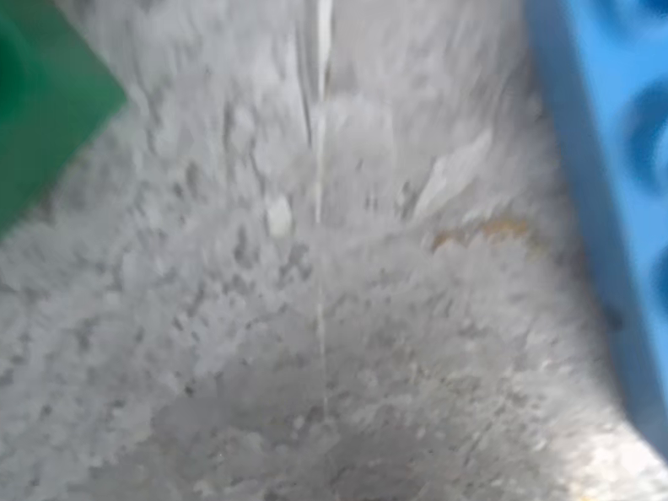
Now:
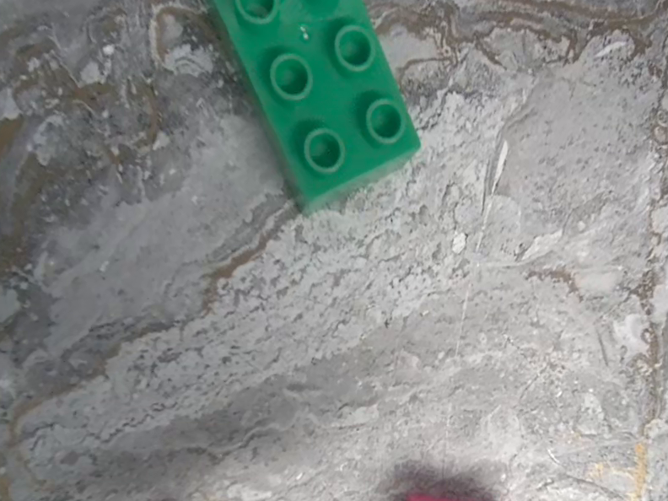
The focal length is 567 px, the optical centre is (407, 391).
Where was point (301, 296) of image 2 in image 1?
[38, 378]
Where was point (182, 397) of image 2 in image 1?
out of view
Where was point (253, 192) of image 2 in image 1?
out of view
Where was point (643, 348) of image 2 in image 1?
out of view
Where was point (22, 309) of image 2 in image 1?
out of view
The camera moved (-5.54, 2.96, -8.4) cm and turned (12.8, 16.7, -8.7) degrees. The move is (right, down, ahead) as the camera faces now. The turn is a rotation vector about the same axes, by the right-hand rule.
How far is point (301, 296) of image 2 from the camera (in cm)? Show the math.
Same point in image 1: (38, 378)
Lens distortion: small
Without the rotation = (38, 378) rotated by (-12.8, -16.7, 8.7) degrees = (-270, 433)
Shift in x = -270 − 301 = -571 px
Pixels from centre = -270 − 407 = -677 px
Depth = (focal length × move right − pixels from centre × move ahead) / shift = (567 × (-5.54) − (-677) × (-8.4)) / (-571) = (-3141.18 − 5686.8) / (-571) = -8827.98 / (-571) = 15.5 cm
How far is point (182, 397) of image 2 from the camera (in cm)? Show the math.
Same point in image 1: out of view, so can't triangulate
Depth by eye ≈ 14.9 cm
